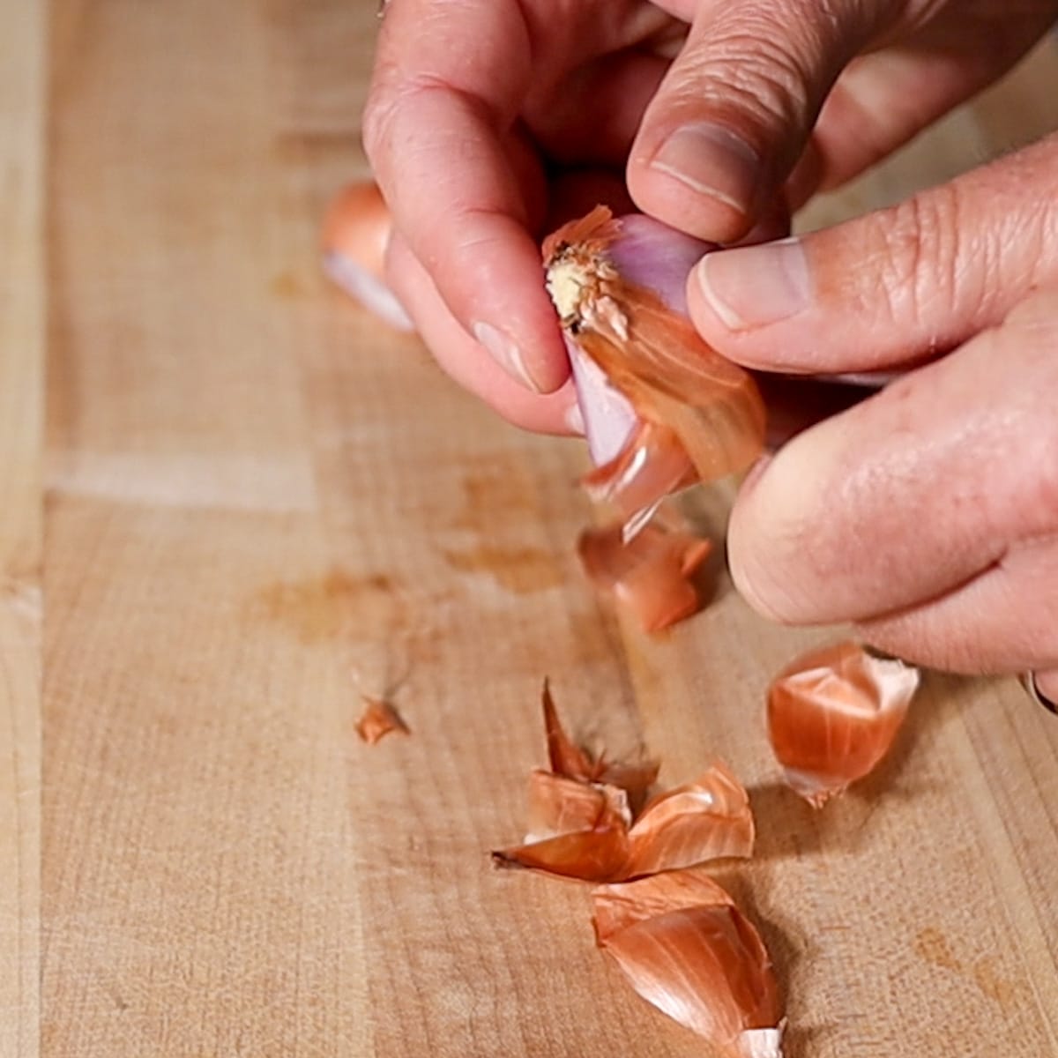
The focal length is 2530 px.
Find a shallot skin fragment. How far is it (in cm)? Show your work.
Location: (836, 716)
Edge pixels: (787, 782), (880, 659)
Span in pixels = √((880 - 787)² + (782 - 659)²) = 154 px
Real span ≈ 2.4 cm
Depth = focal length × real span / span in pixels = 2530 × 2.4 / 154 = 39.4 cm
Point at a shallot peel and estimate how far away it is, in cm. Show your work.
Location: (645, 361)
Edge pixels: (591, 212), (692, 480)
Span in pixels = √((692 - 591)² + (480 - 212)²) = 286 px
Real span ≈ 4.1 cm
Depth = focal length × real span / span in pixels = 2530 × 4.1 / 286 = 36.3 cm
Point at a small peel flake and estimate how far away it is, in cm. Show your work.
Location: (605, 816)
Edge pixels: (529, 808), (753, 827)
Span in pixels = √((753 - 529)² + (827 - 808)²) = 225 px
Real span ≈ 3.4 cm
Depth = focal length × real span / span in pixels = 2530 × 3.4 / 225 = 38.2 cm
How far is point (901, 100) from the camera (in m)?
0.457
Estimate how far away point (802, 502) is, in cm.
35.1
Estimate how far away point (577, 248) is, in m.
0.363
